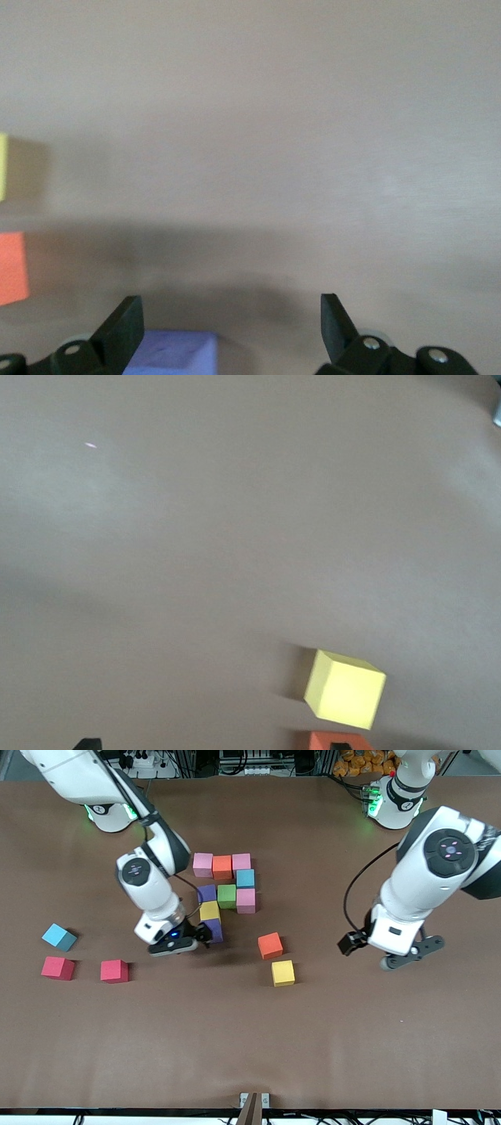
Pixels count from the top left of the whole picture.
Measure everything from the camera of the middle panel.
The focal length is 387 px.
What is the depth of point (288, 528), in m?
0.439
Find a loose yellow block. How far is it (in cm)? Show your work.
Position in the image: (345, 689)
Endpoints: (307, 680), (379, 700)
Apparent size = sqrt((379 - 307)**2 + (700 - 680)**2) = 75 px
Real size ~ 8.5 cm
Depth = focal length * real size / apparent size = 387 * 8.5 / 75 = 43.9 cm
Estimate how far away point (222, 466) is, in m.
0.425
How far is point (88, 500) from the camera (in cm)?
42.1
